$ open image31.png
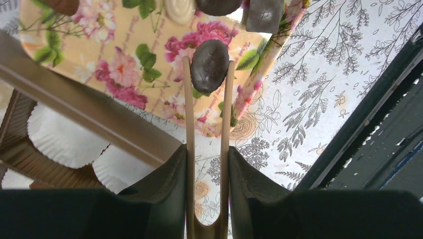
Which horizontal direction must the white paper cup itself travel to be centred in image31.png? Right
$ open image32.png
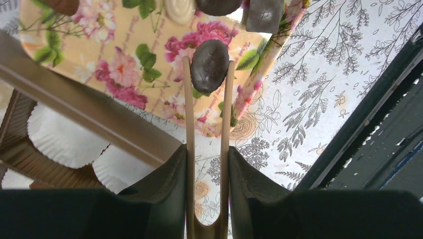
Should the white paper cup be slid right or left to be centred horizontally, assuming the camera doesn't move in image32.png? Right
